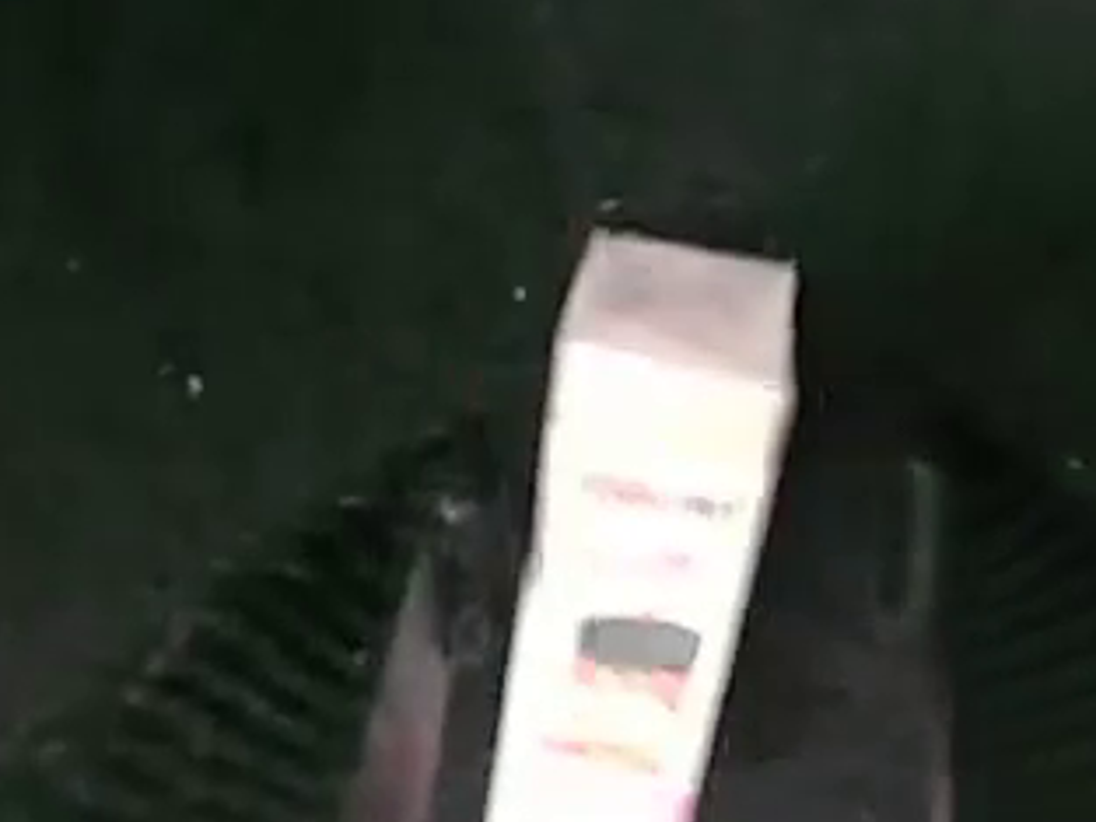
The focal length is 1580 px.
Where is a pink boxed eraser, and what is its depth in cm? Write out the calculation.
Location: (646, 627)
Endpoints: (534, 558), (744, 595)
Apparent span = √((744 - 534)² + (595 - 558)²) = 213 px
Actual span ≈ 1.6 cm
Distance = focal length × actual span / apparent span = 1580 × 1.6 / 213 = 11.9 cm
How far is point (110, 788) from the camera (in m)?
0.092
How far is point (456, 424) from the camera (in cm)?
12.7
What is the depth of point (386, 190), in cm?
12.0
